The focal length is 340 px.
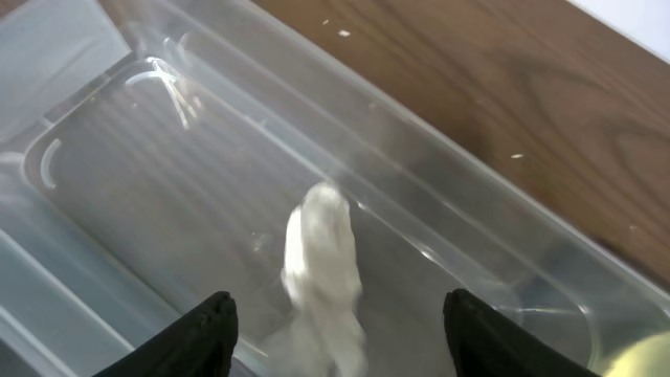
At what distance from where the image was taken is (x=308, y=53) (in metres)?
0.256

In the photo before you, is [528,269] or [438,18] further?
[438,18]

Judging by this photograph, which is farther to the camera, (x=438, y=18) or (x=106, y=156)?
(x=438, y=18)

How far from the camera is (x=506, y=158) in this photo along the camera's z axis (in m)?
0.248

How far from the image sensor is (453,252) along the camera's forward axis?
218 mm

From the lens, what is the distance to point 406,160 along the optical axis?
0.237 meters

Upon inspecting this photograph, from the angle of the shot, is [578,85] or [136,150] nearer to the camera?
[136,150]

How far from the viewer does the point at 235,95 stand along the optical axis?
9.29 inches

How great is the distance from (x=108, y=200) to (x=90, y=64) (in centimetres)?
9.5

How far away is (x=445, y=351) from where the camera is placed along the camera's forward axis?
19.9cm

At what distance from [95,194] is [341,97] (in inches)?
6.76

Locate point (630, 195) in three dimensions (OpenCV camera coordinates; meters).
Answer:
(0.216, 0.005, 0.247)

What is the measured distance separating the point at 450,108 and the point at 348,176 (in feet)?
0.327

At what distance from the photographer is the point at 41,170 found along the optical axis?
0.684ft

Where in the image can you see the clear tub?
(450, 224)

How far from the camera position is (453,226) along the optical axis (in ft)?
0.734

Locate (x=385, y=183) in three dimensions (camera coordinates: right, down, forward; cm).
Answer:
(3.2, -0.4, 22.9)

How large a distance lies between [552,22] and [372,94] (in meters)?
0.184
